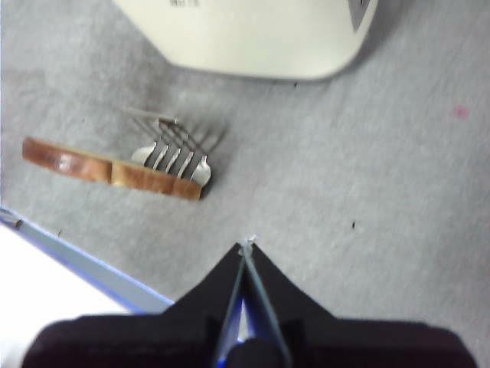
Question: In the direction the gripper is pointing, how far off is the toaster at [253, 34] (cm)?
Answer: 21.3

Question: which direction should the robot hand go, and how much, to face the toaster at [253, 34] straight on
Report lengths in cm. Count right and down as positive.
Answer: (0.2, -8.3)

